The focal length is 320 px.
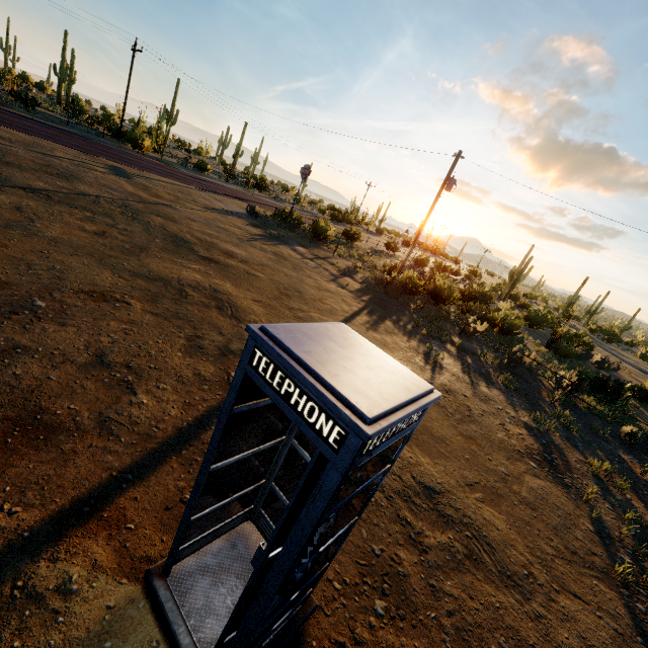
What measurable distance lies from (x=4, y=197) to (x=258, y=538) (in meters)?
11.6

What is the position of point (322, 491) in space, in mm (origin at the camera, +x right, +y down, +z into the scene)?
(-8, 893, 1728)

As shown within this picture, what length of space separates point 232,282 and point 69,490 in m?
7.66

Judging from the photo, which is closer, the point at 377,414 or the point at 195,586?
the point at 377,414

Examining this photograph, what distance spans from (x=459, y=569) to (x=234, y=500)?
336cm

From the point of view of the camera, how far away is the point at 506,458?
7.55m

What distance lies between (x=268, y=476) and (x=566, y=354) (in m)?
25.4

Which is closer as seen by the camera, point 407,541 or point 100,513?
point 100,513

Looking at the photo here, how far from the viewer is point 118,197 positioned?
13539mm

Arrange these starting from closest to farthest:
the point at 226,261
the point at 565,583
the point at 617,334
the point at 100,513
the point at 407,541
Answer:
the point at 100,513
the point at 407,541
the point at 565,583
the point at 226,261
the point at 617,334

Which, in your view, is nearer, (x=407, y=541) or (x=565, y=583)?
(x=407, y=541)

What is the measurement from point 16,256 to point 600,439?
17.7m

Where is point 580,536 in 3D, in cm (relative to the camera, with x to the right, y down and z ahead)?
(477, 394, 602)

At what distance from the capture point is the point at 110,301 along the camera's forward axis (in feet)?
22.1

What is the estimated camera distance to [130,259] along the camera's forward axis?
348 inches

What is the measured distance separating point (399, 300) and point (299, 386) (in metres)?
17.2

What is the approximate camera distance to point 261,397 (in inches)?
100

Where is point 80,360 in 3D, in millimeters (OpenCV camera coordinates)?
(-3714, 564, 4941)

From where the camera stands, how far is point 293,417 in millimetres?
1852

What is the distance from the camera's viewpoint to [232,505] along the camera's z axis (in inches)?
125

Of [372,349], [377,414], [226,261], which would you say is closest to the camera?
[377,414]

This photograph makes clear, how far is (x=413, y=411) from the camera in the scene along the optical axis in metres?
1.92

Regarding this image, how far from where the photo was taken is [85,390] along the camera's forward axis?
451cm
